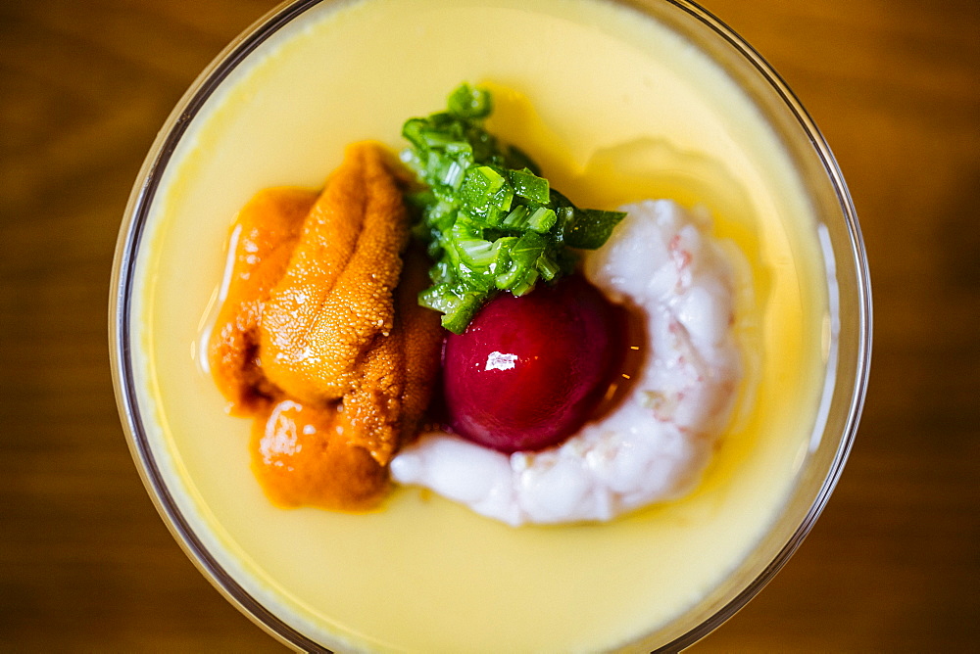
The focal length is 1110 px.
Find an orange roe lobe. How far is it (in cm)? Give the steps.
Position in the image: (326, 334)
Opposite edges: (323, 507), (353, 146)
Apparent size = sqrt((353 - 323)**2 + (507 - 146)**2) = 362 px
Actual size ~ 3.6 cm
Depth = focal length * actual size / apparent size = 1110 * 3.6 / 362 = 11.0 cm
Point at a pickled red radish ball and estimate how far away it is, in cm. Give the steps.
Position in the image: (531, 365)
Opposite edges: (455, 430), (608, 303)
Apparent size = sqrt((608 - 455)**2 + (430 - 303)**2) = 199 px
Actual size ~ 2.0 cm
Depth = focal length * actual size / apparent size = 1110 * 2.0 / 199 = 11.2 cm
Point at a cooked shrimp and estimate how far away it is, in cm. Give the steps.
Position in the image: (650, 409)
Opposite edges: (509, 521), (726, 259)
Apparent size = sqrt((726 - 509)**2 + (521 - 259)**2) = 340 px
Actual size ~ 3.4 cm
Depth = focal length * actual size / apparent size = 1110 * 3.4 / 340 = 11.1 cm
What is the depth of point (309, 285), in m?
0.11
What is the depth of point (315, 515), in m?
0.12
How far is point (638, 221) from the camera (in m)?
0.11
